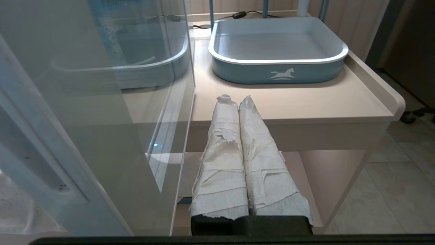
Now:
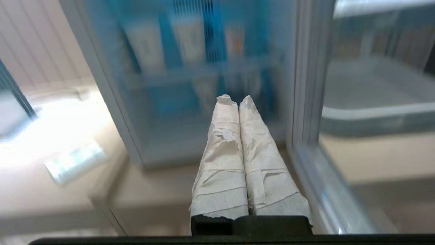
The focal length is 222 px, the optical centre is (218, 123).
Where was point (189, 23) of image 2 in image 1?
out of view
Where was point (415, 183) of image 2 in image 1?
[275, 126]
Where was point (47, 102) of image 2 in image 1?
out of view
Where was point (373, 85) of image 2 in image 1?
[296, 45]
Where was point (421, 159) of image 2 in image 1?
[288, 107]
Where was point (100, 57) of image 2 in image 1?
out of view
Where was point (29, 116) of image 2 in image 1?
out of view
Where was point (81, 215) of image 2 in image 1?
out of view
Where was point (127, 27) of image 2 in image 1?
out of view
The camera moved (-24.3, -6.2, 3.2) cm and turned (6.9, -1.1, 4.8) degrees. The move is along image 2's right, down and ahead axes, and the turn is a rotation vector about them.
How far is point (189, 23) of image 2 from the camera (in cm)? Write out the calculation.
Same point in image 1: out of view, so can't triangulate
Depth ≈ 42.2 cm
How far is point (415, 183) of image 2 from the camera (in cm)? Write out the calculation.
Same point in image 1: (275, 126)
Lens distortion: small
Corrected for the turn = (275, 126) rotated by (-6.9, 1.1, -4.8) degrees = (281, 148)
Shift in x = 281 - 415 = -134 px
Pixels from centre = 281 - 218 = 63 px
Depth = (focal length × move right - pixels from centre × move ahead) / shift = (222 × (-24.3) - 63 × 3.2) / (-134) = (-5394.6 - 201.6) / (-134) = -5596.2 / (-134) = 41.8 cm
